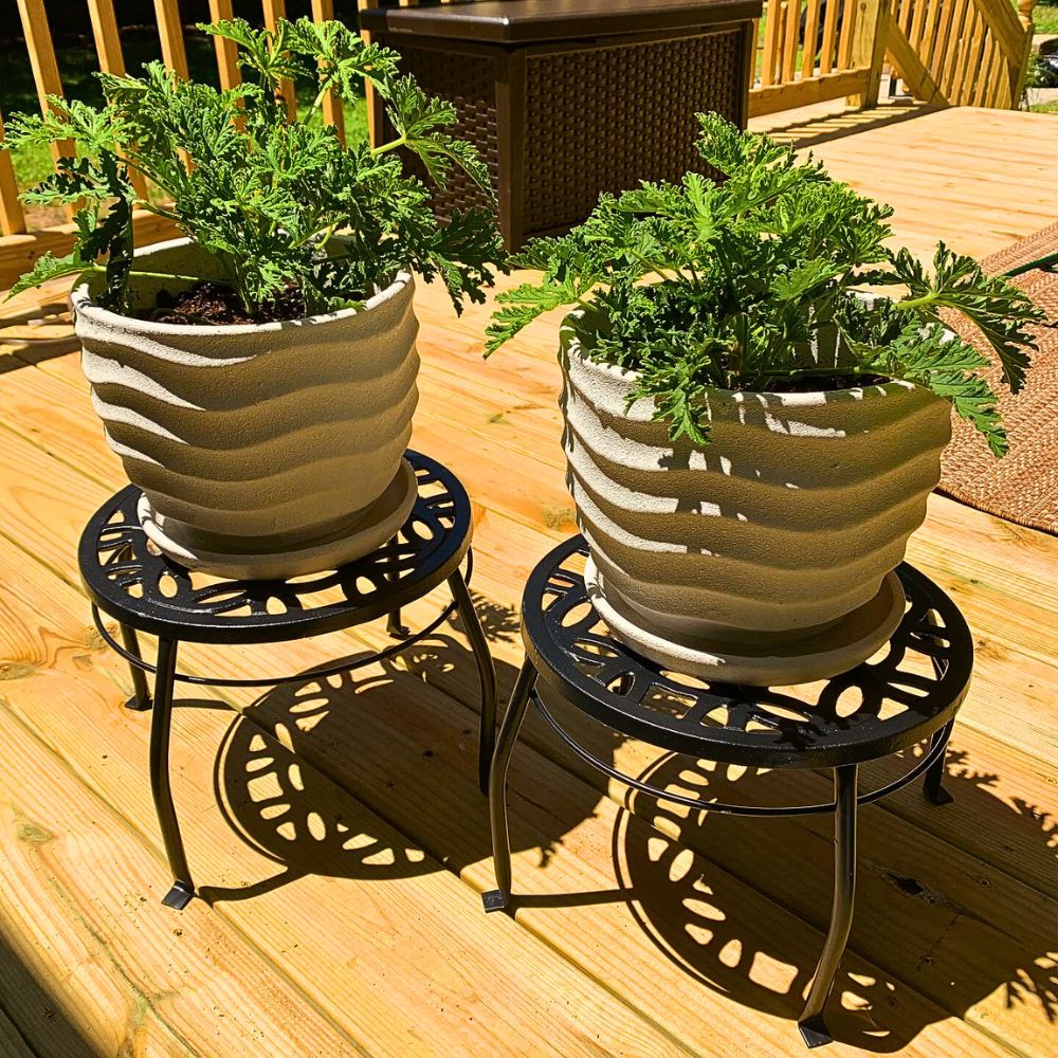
the potted plant seen at (759, 406) width (real) = 34.8 centimeters
width (the black metal plant stand seen at (742, 723)) = 29.9 centimeters
breadth of the wavy textured pot seen at (749, 520) = 21.1 centimeters
approx. length of the green citronella plant seen at (766, 292) = 33.9 centimeters
Euclidean distance the wavy textured pot seen at (749, 520) to the black metal plant stand seen at (742, 723) = 14.8 centimeters
